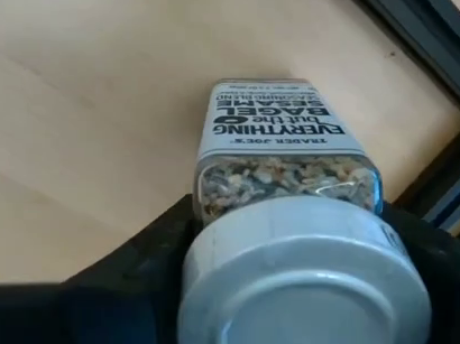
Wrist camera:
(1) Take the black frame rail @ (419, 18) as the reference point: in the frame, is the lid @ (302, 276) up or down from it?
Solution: down
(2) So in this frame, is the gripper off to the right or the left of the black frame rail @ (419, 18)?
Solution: left
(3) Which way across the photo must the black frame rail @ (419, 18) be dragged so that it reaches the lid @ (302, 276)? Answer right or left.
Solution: left
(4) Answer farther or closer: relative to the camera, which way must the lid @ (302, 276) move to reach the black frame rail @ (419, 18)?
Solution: farther
